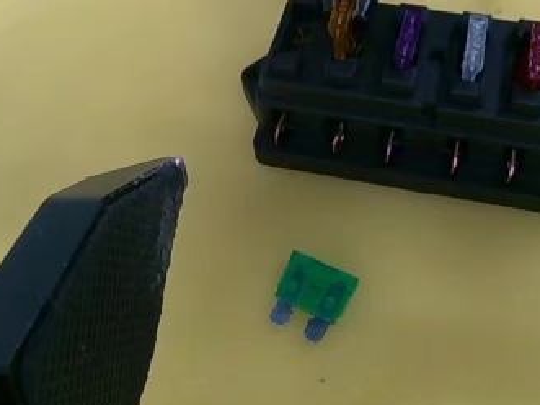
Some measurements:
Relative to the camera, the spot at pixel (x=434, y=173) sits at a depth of 17.8 cm.
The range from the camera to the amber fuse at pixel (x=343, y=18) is 16.1 cm.
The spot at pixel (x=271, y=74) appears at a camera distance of 17.1 cm.
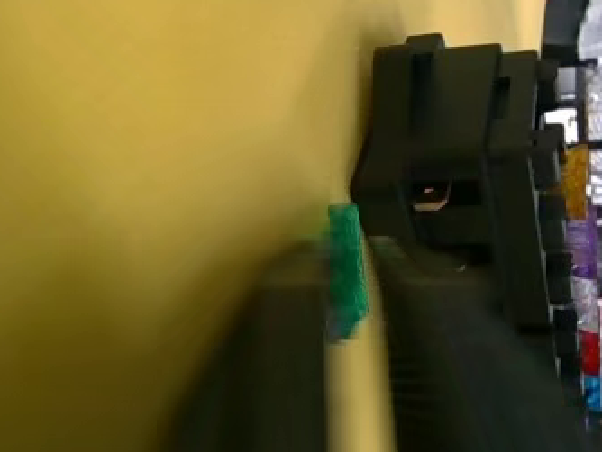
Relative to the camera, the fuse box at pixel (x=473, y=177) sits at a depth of 12.9 cm.
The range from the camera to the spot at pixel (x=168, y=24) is 7.9 cm.
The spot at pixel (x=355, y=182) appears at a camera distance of 13.0 cm.
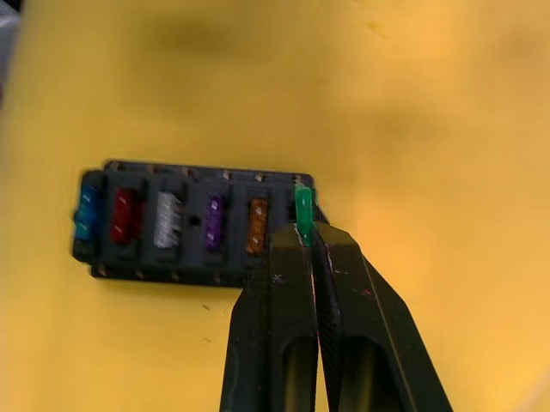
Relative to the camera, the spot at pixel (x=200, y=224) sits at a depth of 13.4 cm.
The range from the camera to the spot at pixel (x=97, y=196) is 13.1 cm.
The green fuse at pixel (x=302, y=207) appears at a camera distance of 9.3 cm.
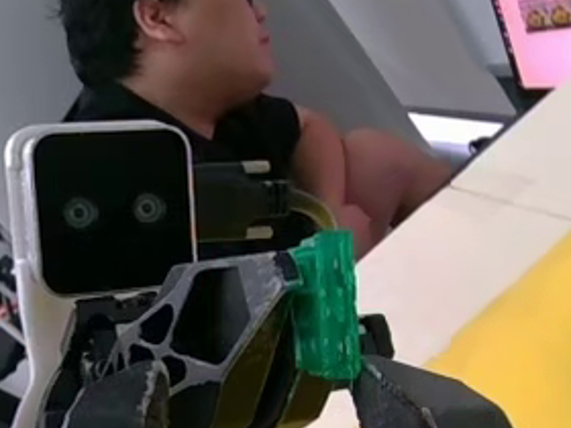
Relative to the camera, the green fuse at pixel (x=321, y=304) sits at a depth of 10.1 cm.
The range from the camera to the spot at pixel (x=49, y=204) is 19.6 cm.
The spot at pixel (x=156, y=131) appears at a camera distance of 21.1 cm.
